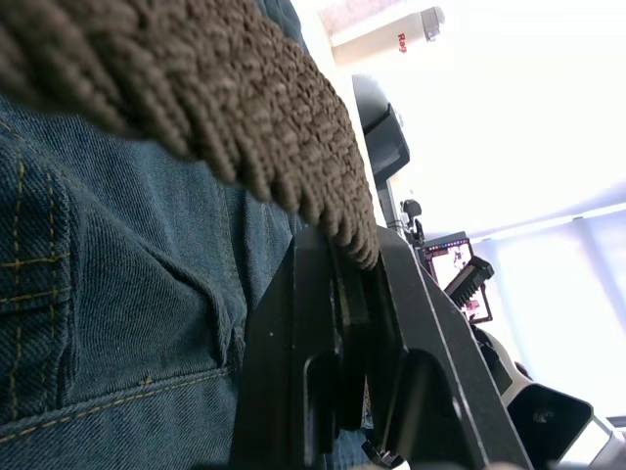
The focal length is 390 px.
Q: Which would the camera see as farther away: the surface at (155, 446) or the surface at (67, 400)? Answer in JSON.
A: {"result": "surface at (155, 446)"}
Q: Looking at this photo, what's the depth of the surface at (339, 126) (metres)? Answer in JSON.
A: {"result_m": 0.070}
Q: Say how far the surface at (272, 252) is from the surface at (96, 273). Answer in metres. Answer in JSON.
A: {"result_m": 0.142}
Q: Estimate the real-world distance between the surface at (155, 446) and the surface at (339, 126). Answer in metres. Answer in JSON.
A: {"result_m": 0.118}
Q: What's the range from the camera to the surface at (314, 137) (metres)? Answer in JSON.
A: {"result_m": 0.064}
